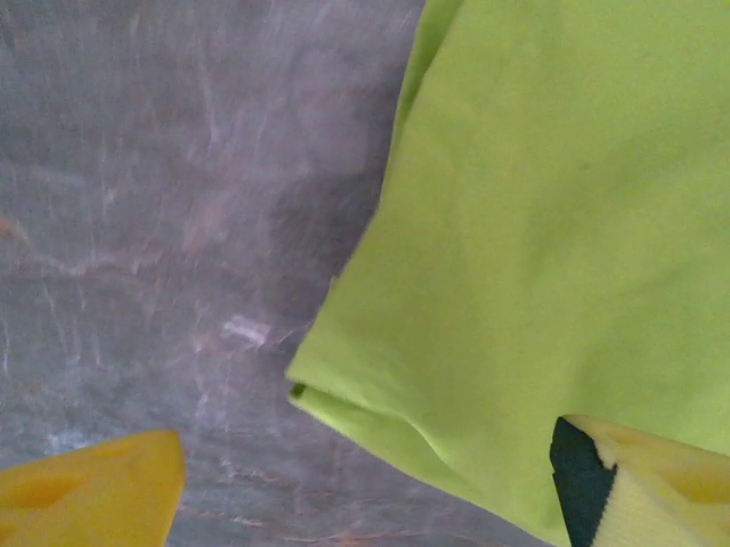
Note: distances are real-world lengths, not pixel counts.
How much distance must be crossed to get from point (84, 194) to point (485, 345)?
13.9cm

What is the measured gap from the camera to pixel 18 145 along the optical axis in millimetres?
143

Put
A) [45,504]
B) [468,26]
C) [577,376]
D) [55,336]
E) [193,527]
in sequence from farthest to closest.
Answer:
[193,527], [55,336], [577,376], [468,26], [45,504]

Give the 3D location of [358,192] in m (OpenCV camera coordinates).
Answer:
(0.000, -0.025, 0.138)

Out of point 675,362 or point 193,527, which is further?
point 193,527

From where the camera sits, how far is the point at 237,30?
0.412 ft

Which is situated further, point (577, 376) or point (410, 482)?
point (410, 482)

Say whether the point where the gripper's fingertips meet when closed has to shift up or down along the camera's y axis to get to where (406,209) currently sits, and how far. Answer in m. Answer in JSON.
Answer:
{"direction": "up", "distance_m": 0.054}

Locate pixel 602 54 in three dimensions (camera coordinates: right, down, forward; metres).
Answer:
(0.066, -0.060, 0.120)

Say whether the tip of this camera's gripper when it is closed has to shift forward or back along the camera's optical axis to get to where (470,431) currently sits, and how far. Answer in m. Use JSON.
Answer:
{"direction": "forward", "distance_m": 0.050}

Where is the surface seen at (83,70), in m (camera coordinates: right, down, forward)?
(-0.083, -0.061, 0.133)

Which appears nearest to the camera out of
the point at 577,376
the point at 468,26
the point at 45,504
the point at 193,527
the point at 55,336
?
the point at 45,504

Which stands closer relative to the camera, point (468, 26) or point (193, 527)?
point (468, 26)

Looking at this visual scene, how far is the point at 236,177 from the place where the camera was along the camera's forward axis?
140 millimetres

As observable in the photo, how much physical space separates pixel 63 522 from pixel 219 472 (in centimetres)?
13.1

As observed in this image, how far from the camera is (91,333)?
0.164 metres

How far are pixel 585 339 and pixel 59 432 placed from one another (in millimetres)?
204

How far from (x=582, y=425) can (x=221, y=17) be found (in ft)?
0.443

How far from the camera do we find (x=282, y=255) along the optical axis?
0.484ft

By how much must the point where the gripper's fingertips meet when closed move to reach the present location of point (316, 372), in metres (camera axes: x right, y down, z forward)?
(-0.014, -0.005, 0.045)

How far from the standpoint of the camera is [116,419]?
6.97 inches

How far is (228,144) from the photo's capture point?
0.137 meters

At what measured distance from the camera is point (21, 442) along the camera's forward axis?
0.186 m

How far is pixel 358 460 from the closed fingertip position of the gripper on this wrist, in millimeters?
88

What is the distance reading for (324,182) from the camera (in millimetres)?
138

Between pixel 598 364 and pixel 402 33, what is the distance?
11.7 centimetres
